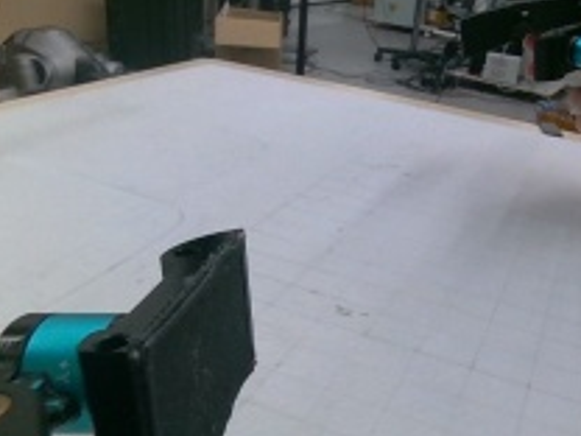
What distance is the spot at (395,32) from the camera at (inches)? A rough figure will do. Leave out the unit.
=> 185
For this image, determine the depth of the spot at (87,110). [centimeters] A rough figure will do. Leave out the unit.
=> 53
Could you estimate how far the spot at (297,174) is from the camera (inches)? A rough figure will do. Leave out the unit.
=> 17
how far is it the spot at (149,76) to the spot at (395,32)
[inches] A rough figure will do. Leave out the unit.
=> 172
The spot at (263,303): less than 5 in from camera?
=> No.
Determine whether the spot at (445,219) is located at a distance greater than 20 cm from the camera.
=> Yes.
